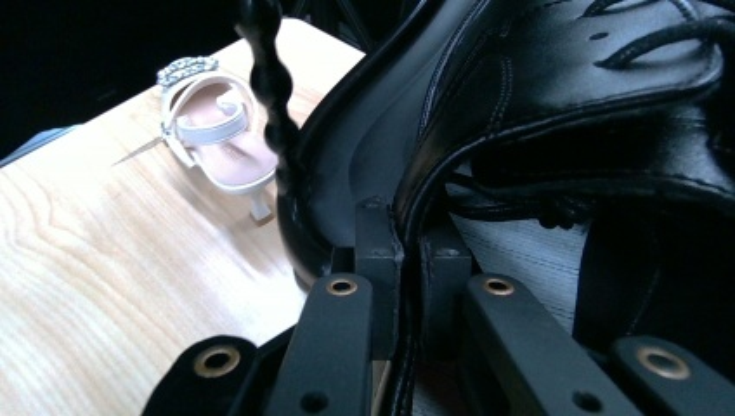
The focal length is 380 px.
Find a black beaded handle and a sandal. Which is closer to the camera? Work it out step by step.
Black beaded handle: at (259, 23), depth ≈ 12.4 cm
Sandal: at (212, 139), depth ≈ 22.3 cm
Compare the depths: 12.4 < 22.3
Answer: black beaded handle
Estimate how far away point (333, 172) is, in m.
0.198
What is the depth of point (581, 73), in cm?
7.7
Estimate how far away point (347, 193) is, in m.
0.196
